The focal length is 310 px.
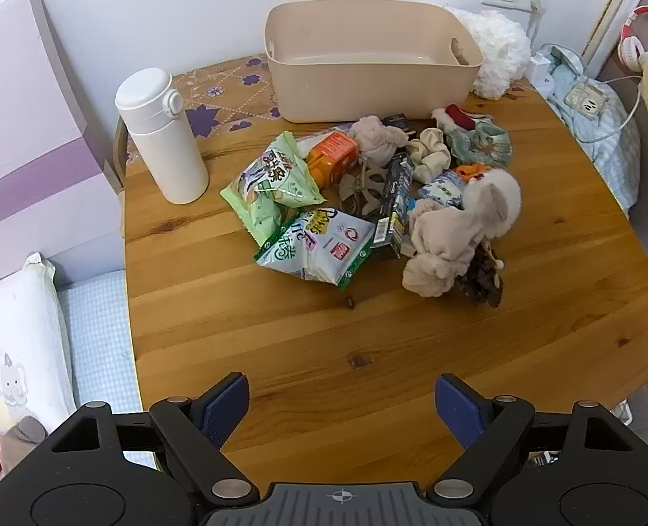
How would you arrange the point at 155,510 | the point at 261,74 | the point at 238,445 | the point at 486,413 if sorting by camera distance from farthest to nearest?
the point at 261,74
the point at 238,445
the point at 486,413
the point at 155,510

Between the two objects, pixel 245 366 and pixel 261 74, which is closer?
pixel 245 366

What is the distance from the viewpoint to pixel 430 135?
1.292 feet

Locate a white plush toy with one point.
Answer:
[493,201]

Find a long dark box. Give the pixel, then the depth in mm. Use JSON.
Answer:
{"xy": [395, 201], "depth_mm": 356}

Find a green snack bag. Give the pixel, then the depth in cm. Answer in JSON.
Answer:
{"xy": [271, 181], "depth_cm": 34.8}

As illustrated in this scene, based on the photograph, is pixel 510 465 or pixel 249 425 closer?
pixel 510 465

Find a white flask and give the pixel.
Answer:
[160,136]

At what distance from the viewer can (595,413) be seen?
0.06m

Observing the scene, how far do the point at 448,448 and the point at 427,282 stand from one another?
0.619 ft

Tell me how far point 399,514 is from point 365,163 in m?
0.40

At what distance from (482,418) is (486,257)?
0.30 m

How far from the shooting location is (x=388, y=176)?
38.3cm

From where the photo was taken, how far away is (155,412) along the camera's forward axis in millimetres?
78

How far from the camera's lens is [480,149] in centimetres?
42.2

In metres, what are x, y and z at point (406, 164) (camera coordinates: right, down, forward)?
(0.105, -0.131, 0.385)

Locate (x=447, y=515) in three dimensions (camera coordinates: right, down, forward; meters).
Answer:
(0.023, 0.048, 0.041)

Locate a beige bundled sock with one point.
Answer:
(438,252)

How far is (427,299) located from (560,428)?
0.985 feet

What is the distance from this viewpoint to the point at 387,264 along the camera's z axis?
378mm

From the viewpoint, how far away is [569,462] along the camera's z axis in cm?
4.5

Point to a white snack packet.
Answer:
[322,247]
